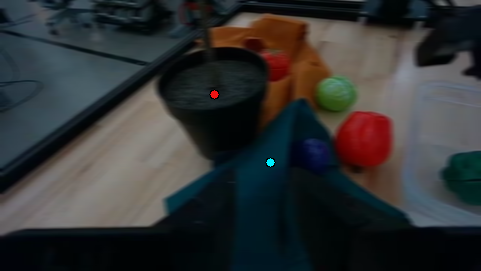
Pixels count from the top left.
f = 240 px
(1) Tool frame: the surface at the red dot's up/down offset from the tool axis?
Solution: Up by 1 cm
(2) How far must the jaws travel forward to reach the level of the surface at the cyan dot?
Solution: 9 cm
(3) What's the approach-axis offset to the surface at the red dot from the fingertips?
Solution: 16 cm
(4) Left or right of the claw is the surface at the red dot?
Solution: Left
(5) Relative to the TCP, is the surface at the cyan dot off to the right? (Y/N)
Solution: Y
